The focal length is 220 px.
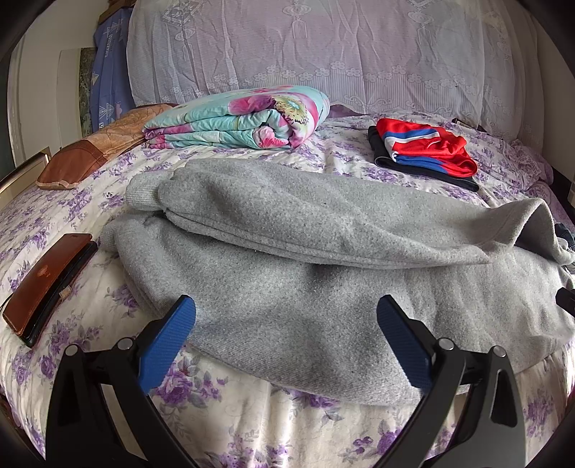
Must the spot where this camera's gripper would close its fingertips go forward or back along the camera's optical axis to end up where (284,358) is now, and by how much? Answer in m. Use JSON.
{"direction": "back", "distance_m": 0.026}

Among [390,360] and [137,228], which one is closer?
[390,360]

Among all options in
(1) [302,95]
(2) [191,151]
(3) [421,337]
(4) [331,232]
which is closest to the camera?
(3) [421,337]

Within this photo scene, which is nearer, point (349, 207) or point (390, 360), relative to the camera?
point (390, 360)

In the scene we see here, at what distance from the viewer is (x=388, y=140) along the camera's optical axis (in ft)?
1.336

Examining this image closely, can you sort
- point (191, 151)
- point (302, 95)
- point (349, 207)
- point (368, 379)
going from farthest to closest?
point (302, 95)
point (191, 151)
point (349, 207)
point (368, 379)

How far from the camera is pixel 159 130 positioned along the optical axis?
0.466 meters

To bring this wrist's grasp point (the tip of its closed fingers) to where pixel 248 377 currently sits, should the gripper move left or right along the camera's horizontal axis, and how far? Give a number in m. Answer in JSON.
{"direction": "left", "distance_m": 0.020}

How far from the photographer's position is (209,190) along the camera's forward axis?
0.146m

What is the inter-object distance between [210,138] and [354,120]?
1.612ft

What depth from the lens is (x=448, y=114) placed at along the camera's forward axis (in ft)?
1.726

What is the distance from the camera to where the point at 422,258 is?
128 mm

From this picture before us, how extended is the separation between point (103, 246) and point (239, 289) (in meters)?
0.161

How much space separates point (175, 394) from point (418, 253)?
0.172 m

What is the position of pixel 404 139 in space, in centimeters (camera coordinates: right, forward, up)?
(26.8, 41.3, 21.7)

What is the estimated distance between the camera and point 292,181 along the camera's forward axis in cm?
20.9

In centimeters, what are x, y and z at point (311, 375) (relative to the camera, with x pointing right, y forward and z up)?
(1.4, 9.8, -7.2)

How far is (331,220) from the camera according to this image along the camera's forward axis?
0.131 m

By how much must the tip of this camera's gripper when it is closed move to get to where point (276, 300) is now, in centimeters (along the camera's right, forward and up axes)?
(-0.6, 1.2, -0.8)

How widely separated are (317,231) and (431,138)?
48.2 cm

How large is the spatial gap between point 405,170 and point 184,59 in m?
0.912

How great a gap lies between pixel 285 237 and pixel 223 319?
0.063 m

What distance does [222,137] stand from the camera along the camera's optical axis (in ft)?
1.409

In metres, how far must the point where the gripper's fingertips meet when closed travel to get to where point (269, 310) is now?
0.015

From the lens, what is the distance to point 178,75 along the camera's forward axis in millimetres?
663

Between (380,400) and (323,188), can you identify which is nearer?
(380,400)

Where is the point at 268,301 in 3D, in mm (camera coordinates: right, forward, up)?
(-11, 139, -43)
